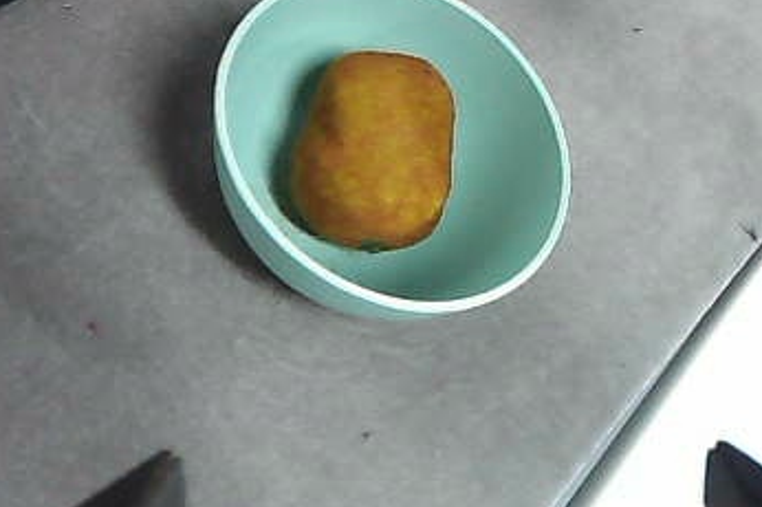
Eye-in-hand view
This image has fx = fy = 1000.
> gripper pushed 10 centimetres where it points... still short of the bowl at (258,69)? (Y/N)
If it isn't there, say "N/A".
Y
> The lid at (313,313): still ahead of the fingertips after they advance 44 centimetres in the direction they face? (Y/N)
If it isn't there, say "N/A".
N/A
